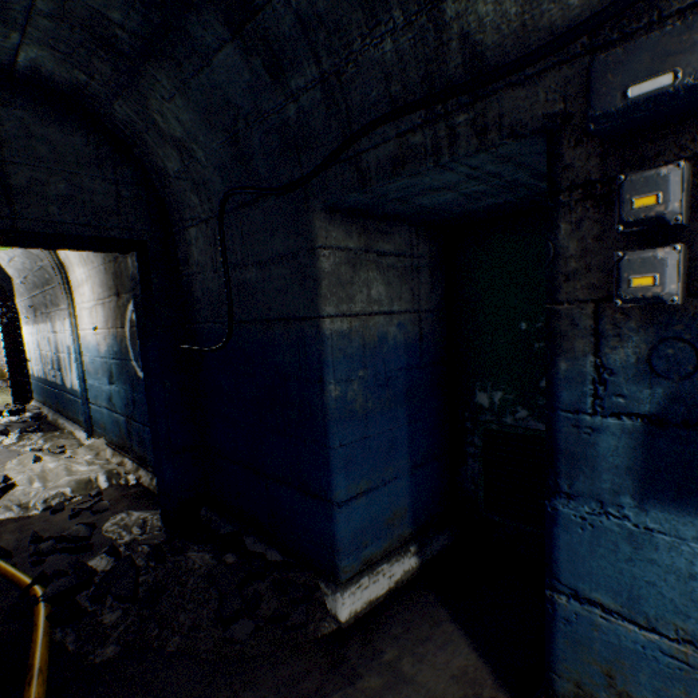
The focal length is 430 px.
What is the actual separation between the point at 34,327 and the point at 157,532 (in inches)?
279

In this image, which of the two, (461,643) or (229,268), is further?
(229,268)

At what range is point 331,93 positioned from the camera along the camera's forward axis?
6.10 ft

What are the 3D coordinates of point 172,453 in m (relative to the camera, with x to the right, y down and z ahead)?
(-1.33, 0.80, 3.24)

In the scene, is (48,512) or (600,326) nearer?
(600,326)

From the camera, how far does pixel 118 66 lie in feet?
8.04

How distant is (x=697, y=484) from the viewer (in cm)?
109

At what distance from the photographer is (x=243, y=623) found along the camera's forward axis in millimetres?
2081

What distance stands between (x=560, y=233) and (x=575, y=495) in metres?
0.82

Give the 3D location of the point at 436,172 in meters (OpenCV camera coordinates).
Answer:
(0.34, -0.68, 1.69)

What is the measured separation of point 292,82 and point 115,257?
3.12 metres

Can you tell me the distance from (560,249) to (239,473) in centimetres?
249

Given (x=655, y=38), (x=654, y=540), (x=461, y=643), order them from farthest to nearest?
(x=461, y=643) → (x=654, y=540) → (x=655, y=38)

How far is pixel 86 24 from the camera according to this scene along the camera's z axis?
7.29 feet

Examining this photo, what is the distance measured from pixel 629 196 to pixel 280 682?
2.24 meters

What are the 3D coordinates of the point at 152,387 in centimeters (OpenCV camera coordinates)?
(-143, 29, 317)

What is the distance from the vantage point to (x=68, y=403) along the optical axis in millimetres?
6962

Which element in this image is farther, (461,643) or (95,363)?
(95,363)

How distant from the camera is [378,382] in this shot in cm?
242

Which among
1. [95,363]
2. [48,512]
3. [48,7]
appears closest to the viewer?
[48,7]

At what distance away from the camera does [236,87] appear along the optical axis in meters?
2.19

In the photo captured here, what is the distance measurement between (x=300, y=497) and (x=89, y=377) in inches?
182

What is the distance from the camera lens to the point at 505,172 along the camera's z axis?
1729 mm
